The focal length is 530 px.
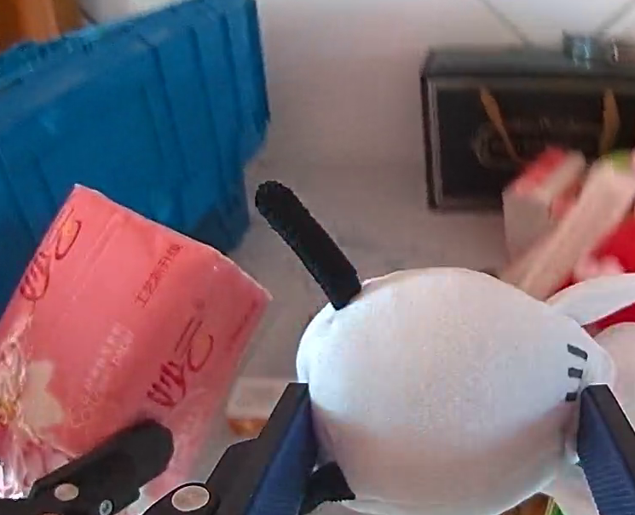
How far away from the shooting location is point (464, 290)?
116 millimetres

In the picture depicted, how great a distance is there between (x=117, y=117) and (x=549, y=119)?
1.442 feet

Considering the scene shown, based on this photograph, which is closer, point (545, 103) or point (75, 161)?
point (75, 161)

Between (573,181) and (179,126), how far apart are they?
39.2 centimetres

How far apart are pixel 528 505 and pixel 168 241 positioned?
263 millimetres

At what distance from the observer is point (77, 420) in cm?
15.0

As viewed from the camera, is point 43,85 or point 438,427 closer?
point 438,427

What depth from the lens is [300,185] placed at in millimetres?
767

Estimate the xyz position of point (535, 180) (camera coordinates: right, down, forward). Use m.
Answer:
(0.219, -0.079, 0.498)

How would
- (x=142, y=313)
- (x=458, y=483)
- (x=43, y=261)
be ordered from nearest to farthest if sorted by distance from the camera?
(x=458, y=483), (x=142, y=313), (x=43, y=261)

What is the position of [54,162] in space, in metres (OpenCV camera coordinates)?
(-0.178, -0.060, 0.316)

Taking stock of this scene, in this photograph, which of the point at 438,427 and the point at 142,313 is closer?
the point at 438,427

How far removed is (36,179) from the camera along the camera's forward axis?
302mm

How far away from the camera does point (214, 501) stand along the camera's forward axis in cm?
7.9

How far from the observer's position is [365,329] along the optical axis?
11.7 cm

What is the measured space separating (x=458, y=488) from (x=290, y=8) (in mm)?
712

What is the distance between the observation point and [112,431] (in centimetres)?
15.3

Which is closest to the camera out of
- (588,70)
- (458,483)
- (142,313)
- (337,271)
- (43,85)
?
(458,483)

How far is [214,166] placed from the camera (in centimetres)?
51.3

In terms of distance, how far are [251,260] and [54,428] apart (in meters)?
0.48

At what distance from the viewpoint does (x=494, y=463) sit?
104mm

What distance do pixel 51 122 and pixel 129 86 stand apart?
8.7 cm

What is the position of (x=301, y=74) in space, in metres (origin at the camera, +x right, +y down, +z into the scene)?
(-0.032, -0.265, 0.743)
